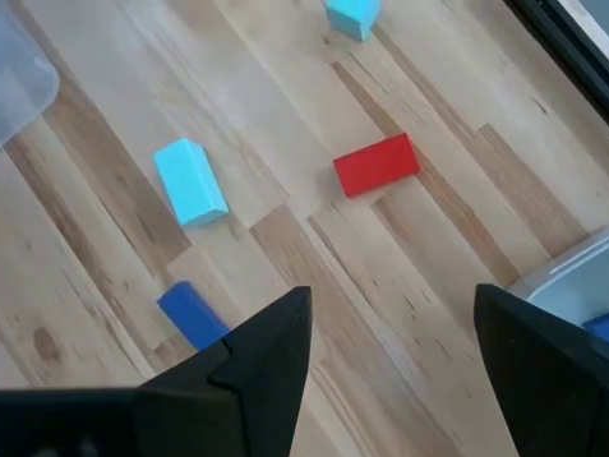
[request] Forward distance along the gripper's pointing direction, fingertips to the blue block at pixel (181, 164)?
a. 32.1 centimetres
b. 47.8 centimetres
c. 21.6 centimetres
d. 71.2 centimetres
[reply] c
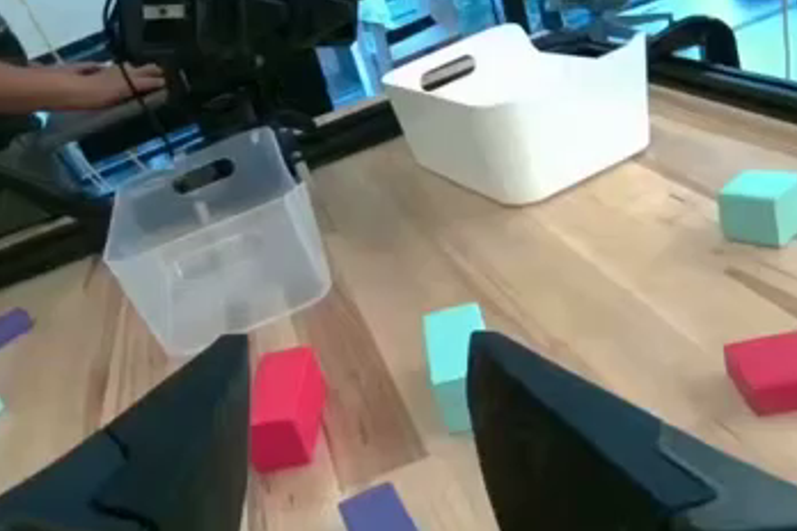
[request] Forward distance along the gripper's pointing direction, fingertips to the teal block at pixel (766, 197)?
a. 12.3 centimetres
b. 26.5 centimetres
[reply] b
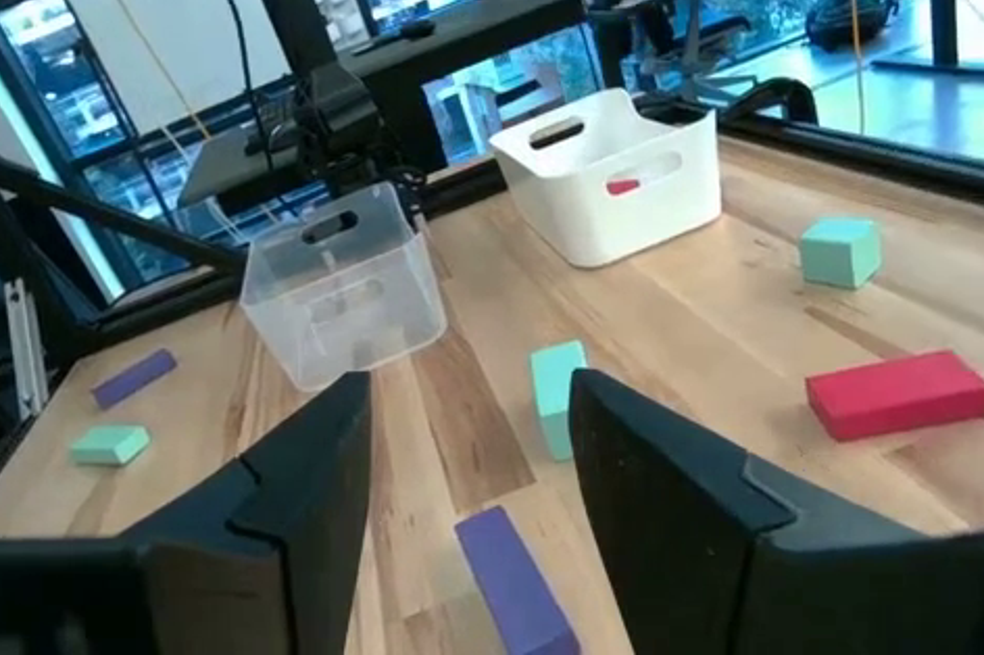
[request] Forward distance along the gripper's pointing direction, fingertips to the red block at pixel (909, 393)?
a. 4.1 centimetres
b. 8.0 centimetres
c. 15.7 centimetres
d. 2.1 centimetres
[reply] c
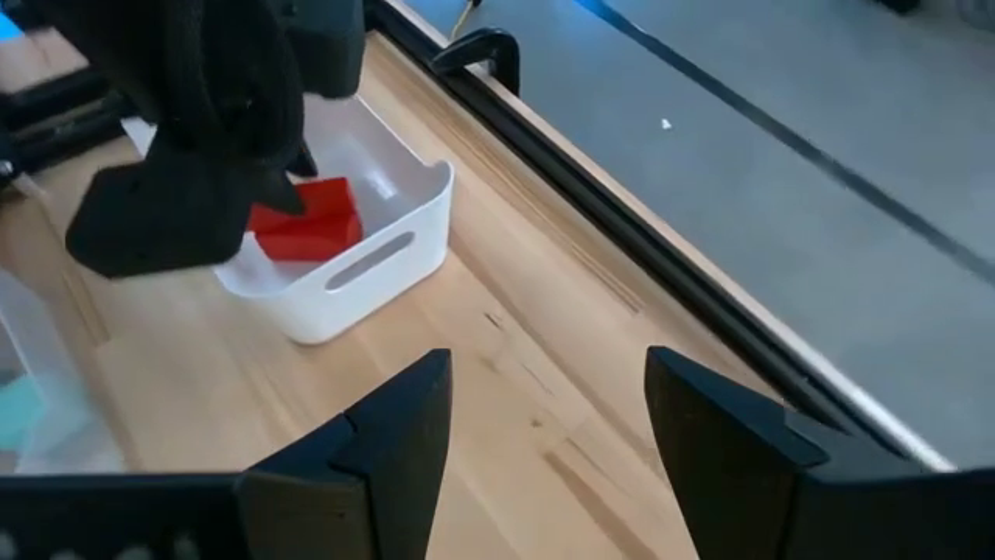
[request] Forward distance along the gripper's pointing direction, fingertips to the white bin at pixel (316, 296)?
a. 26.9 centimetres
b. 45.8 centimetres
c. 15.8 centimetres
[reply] c
